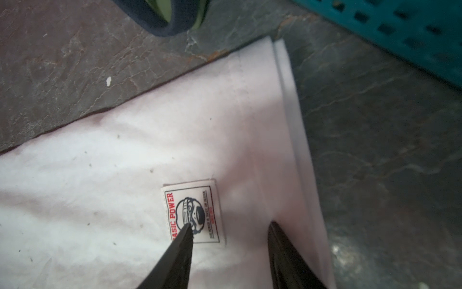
With the gripper as reference, the teal basket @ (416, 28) sits to the right.
In the eye-in-hand camera, the up/down gap between the gripper's aim and the cloth @ (217, 125) is 5 centimetres up.
Aligning the fingers with the teal basket, as seen in the wrist camera, takes a vertical move of 9 centimetres up.
The sewn label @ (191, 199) is located 3 centimetres from the end effector's fingertips.
